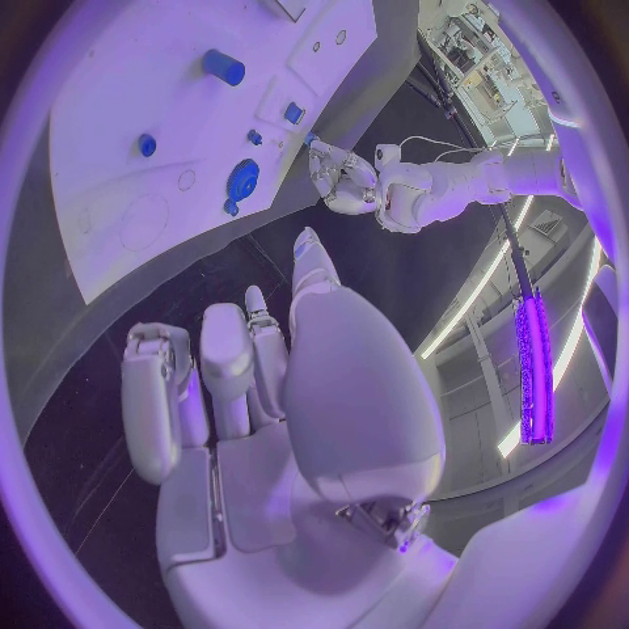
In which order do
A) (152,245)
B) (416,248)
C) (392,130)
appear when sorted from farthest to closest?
(416,248)
(392,130)
(152,245)

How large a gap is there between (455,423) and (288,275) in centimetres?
311.1

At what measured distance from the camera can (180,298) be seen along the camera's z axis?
61.4 centimetres

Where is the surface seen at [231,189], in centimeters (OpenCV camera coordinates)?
(-11.4, -14.8, 22.3)

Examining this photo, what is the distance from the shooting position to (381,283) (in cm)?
105.7

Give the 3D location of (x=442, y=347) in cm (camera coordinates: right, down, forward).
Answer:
(222.4, 44.7, 241.9)

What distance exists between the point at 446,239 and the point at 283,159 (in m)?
1.146

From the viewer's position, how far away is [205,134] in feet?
0.419

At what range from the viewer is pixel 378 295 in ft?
3.553

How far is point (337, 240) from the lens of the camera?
3.252 feet

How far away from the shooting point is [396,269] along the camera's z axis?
3.345 feet

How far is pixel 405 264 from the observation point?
1004mm

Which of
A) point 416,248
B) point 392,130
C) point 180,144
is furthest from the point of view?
point 416,248

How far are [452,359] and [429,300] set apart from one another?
219.1 cm

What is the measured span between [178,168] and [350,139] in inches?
22.47

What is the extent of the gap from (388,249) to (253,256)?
0.776 metres

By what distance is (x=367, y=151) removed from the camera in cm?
58.0

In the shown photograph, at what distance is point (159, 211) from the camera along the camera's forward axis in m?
0.146

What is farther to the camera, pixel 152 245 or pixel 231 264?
pixel 231 264

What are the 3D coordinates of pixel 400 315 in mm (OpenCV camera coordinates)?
(629, 5, 1111)

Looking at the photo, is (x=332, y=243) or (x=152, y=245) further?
(x=332, y=243)

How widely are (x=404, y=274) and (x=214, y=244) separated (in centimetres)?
108.0

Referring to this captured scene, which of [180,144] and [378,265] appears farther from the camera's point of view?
[378,265]
